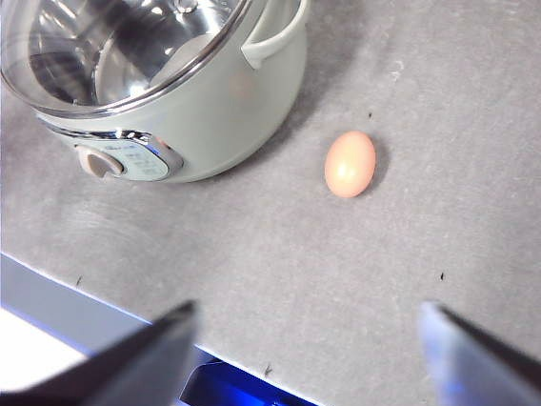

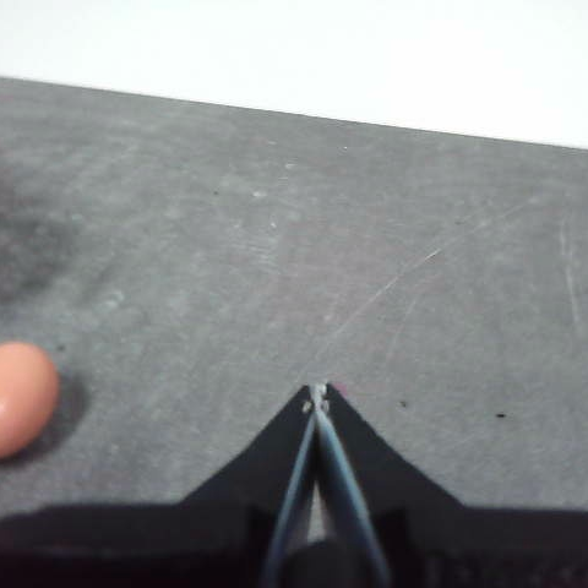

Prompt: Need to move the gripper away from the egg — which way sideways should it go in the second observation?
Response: right

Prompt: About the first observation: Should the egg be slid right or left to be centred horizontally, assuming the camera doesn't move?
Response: left

